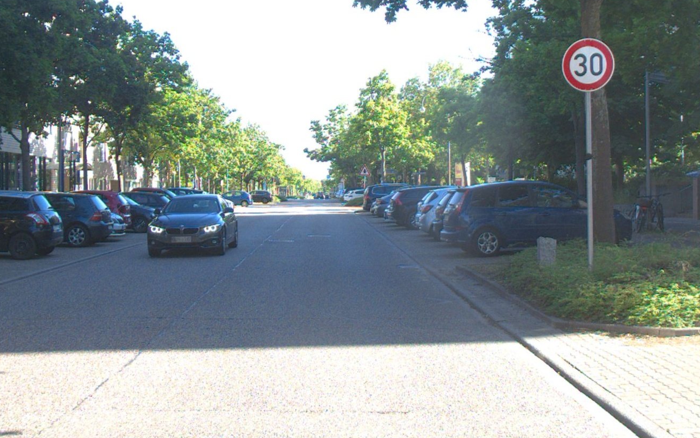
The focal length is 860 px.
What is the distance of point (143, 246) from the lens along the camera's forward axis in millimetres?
24598

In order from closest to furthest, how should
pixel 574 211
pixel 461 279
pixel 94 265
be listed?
pixel 461 279 → pixel 94 265 → pixel 574 211

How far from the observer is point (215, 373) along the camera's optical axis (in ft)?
24.2

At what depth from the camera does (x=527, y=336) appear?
359 inches

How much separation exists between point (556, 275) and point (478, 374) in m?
4.07

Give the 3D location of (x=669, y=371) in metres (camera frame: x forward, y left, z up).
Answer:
(7.04, -2.58, -1.17)

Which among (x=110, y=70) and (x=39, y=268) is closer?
(x=39, y=268)

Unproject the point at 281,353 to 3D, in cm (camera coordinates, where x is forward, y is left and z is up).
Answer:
(828, 65, -122)

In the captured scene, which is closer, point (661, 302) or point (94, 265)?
point (661, 302)

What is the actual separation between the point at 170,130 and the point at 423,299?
44121mm

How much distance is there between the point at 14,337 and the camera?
903cm

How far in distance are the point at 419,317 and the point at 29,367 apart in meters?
4.72

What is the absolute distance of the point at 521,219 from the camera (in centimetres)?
1906

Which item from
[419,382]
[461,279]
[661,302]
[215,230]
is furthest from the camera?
[215,230]

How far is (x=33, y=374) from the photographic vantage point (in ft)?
23.7

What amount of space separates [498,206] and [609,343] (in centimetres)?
1069

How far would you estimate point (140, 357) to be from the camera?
7.99 metres

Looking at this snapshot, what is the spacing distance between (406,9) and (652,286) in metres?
9.39

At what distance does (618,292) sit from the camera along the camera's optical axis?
9559 millimetres

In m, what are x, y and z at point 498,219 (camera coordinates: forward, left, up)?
(19.07, -3.26, 0.00)

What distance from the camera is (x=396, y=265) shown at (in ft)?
59.0

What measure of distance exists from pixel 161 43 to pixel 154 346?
147 feet

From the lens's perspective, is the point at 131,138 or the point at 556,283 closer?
the point at 556,283
